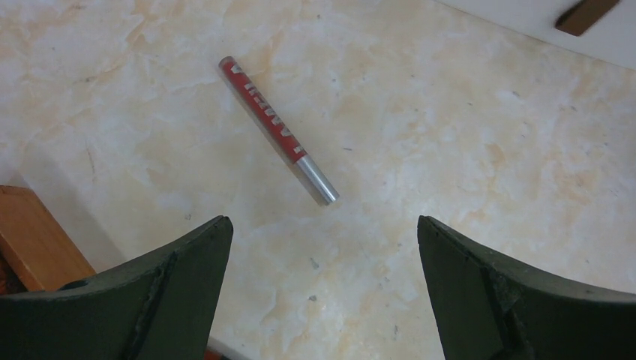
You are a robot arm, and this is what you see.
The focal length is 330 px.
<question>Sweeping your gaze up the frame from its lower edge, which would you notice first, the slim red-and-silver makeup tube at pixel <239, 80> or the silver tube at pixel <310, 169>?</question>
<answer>the silver tube</answer>
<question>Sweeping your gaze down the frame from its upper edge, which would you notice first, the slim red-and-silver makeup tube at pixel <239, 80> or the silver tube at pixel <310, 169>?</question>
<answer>the slim red-and-silver makeup tube</answer>
